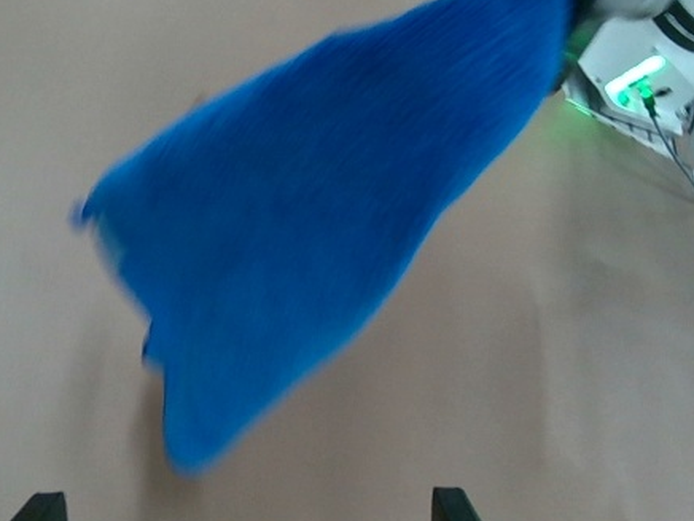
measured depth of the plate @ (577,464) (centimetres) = not visible
the surface at (153,21) depth (from camera) (centimetres) = 58.2
the towel @ (319,199) observed depth (centimetres) = 23.9
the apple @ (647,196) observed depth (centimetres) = no apple visible
the surface at (188,24) depth (from camera) (centimetres) = 60.2
